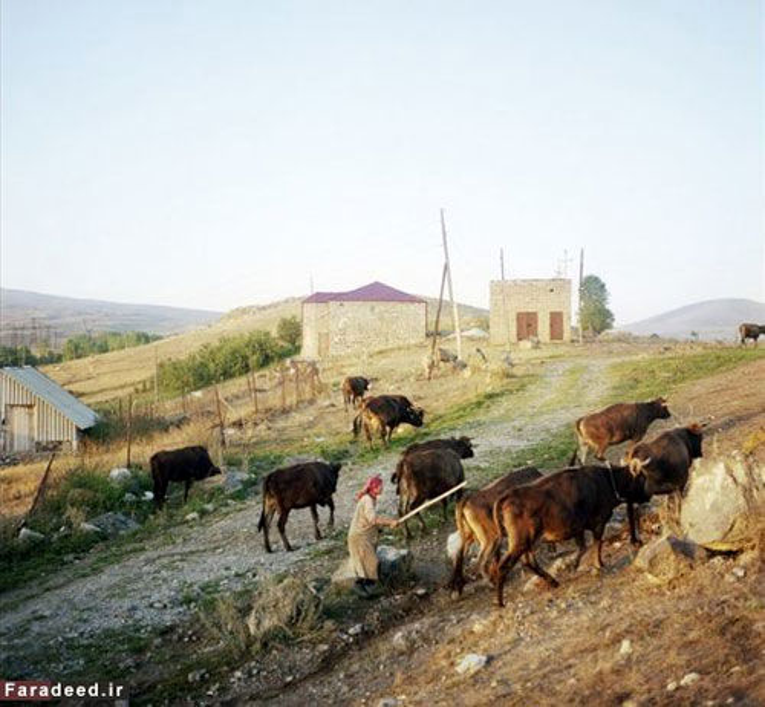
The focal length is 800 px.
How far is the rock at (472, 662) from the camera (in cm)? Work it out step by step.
Edge pixels: (456, 671), (487, 655)
Actual span ≈ 30.7 cm
Span in pixels = √((487 − 456)² + (671 − 655)²) = 35 px
Distance = focal length × actual span ÷ span in pixels = 800 × 30.7 ÷ 35 = 701.7 cm
